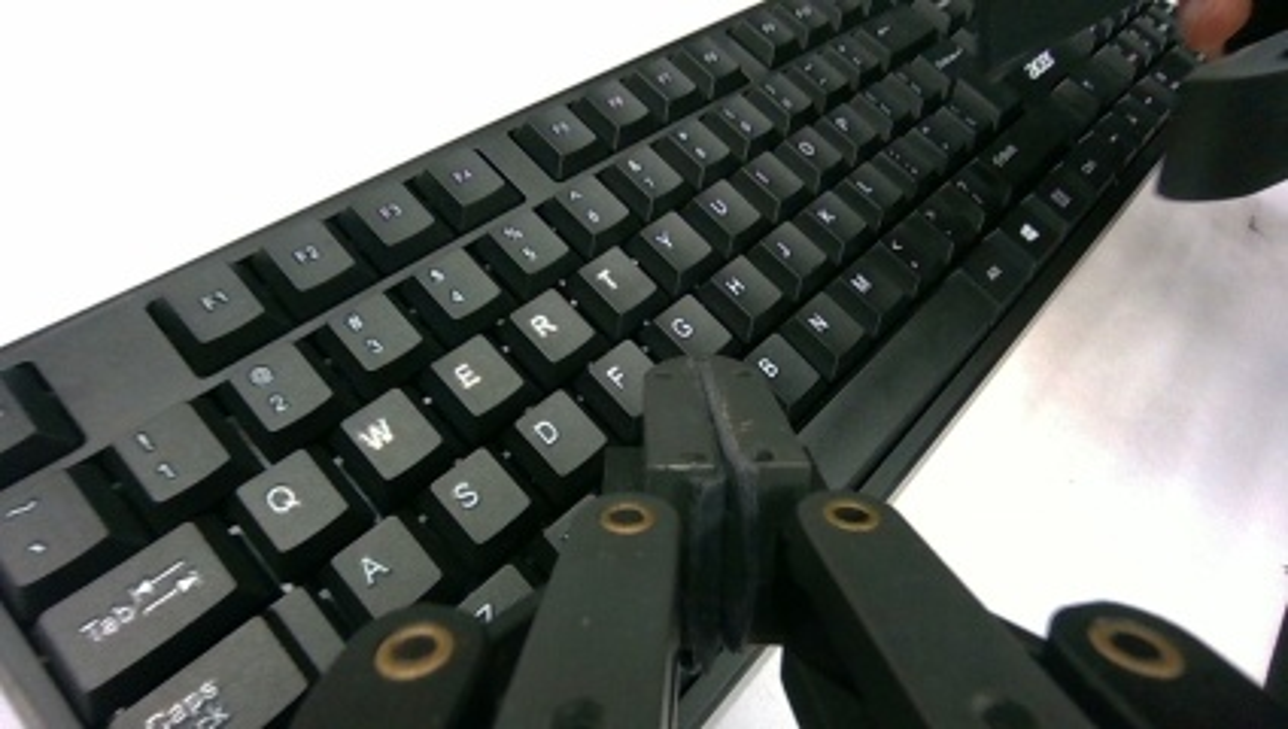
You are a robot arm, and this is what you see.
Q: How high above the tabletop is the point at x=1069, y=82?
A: Relative to the tabletop, the height of the point at x=1069, y=82 is 1.9 centimetres.
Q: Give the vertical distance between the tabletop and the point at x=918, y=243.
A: Relative to the tabletop, the height of the point at x=918, y=243 is 2.0 centimetres.
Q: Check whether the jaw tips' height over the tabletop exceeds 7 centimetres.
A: No
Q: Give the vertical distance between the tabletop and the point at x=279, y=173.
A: The point at x=279, y=173 is 0.0 centimetres above the tabletop.
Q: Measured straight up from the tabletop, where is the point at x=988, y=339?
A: The point at x=988, y=339 is 1.5 centimetres above the tabletop.
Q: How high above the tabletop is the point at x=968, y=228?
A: Relative to the tabletop, the height of the point at x=968, y=228 is 2.0 centimetres.
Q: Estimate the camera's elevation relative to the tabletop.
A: The lens's height over the tabletop is 13.6 centimetres.
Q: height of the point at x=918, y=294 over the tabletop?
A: The point at x=918, y=294 is 1.7 centimetres above the tabletop.
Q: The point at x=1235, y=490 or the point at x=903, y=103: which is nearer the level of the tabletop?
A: The one that's lower is the point at x=1235, y=490.
